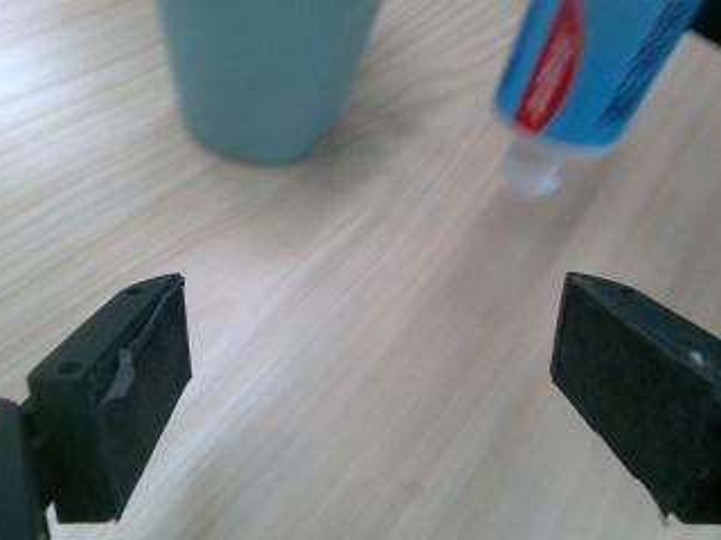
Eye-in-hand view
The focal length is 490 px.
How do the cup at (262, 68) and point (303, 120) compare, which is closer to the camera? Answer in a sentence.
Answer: Of the two, the cup at (262, 68) and point (303, 120), the one nearest the camera is the cup at (262, 68).
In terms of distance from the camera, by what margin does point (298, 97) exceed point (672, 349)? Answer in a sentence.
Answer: The additional distance from the camera to point (298, 97), beyond point (672, 349), is 106 mm.
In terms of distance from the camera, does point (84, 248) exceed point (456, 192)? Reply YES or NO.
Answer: NO.
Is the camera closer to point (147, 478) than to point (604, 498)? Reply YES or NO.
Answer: YES.
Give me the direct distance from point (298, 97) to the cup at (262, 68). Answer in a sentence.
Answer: The distance from point (298, 97) to the cup at (262, 68) is 19 mm.
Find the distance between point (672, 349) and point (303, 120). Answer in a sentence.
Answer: The distance of point (672, 349) from point (303, 120) is about 154 mm.
